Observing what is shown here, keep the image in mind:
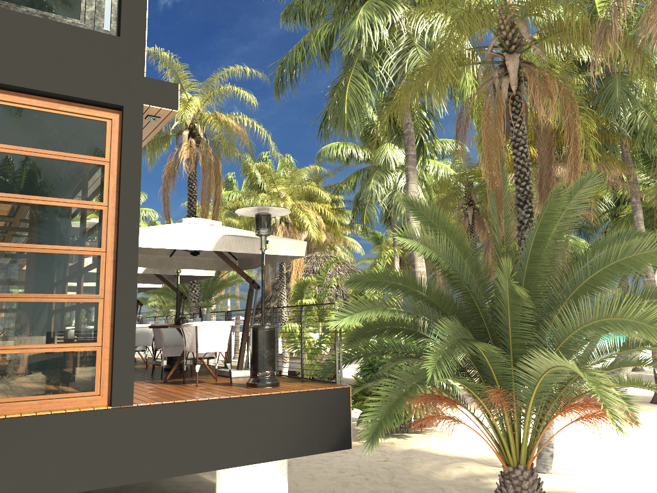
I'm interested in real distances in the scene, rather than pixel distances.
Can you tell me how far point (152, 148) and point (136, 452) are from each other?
63.4 feet

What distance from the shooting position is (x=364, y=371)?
45.0 ft

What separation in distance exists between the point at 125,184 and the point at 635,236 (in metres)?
6.66

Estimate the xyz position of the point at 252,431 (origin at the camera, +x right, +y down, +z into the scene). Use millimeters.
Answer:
(-801, 2064, 5991)

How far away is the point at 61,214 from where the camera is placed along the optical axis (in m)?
5.36

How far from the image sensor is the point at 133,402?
17.7ft

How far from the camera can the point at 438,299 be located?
815 centimetres

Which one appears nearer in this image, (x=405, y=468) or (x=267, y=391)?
(x=267, y=391)

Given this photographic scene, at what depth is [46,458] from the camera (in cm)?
495

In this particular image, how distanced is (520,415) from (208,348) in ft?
13.7

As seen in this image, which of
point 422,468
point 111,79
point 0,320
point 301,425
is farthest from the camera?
point 422,468

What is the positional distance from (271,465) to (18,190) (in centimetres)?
380

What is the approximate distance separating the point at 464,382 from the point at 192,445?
3.29m

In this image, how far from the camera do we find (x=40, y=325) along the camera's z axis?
5137 millimetres

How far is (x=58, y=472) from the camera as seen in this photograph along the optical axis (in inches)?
196

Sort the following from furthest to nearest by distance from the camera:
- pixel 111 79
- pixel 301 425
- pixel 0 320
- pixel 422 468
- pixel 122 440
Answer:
1. pixel 422 468
2. pixel 301 425
3. pixel 111 79
4. pixel 122 440
5. pixel 0 320

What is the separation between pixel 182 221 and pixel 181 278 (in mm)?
4348

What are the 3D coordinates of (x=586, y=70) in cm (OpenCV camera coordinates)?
(1006, -641, 2216)

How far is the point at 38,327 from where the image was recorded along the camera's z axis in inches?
202

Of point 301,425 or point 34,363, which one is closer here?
point 34,363

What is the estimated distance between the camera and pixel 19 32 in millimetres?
5303

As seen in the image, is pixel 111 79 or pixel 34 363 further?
pixel 111 79

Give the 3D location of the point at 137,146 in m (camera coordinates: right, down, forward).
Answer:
(-1.93, -0.91, 5.75)
